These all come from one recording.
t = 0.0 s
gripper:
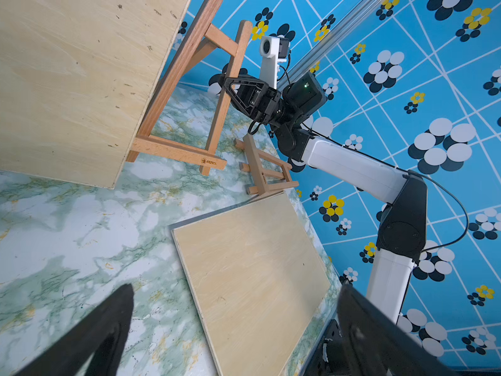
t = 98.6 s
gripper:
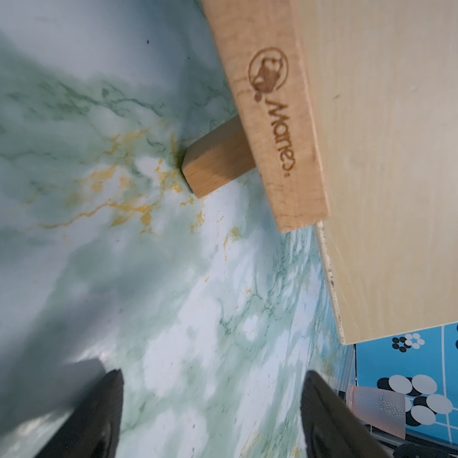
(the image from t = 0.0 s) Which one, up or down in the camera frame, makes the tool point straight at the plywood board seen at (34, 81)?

up

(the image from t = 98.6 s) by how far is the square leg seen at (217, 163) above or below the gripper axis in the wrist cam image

up by 0.056 m

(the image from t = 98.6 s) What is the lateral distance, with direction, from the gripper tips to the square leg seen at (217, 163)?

right by 0.005 m

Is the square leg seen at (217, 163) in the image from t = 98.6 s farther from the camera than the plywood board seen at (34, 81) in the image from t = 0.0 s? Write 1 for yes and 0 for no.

0

